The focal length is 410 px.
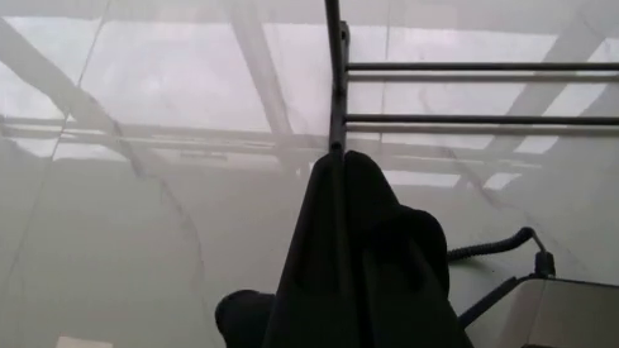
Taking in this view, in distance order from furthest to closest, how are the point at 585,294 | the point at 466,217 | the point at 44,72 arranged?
the point at 44,72 > the point at 466,217 > the point at 585,294

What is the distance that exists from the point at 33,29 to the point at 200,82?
50.2cm

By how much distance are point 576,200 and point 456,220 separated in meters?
0.254

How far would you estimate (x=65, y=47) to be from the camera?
1.058m

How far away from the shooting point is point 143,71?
1.017 meters

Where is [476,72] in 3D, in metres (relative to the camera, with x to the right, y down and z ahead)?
(0.395, -0.240, 0.983)

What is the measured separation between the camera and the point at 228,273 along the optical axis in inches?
32.45

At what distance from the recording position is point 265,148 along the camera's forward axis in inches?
36.57

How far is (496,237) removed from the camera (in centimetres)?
84.0

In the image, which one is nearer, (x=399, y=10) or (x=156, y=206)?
(x=156, y=206)

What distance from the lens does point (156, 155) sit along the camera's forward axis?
92.7cm

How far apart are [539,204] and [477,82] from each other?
0.310 m

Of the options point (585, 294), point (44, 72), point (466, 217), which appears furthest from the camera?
point (44, 72)

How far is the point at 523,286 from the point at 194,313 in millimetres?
576

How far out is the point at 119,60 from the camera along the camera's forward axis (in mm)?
1035

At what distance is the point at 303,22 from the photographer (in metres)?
1.062

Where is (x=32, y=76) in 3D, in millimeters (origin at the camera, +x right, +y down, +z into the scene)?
(-693, -244, 1024)

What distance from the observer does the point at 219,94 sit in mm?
986

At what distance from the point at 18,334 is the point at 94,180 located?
1.085 feet

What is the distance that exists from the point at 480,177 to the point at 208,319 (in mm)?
630

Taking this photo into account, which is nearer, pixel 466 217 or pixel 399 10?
pixel 466 217

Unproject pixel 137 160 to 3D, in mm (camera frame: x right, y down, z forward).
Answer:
(-386, -31, 924)

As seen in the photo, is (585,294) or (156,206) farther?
(156,206)
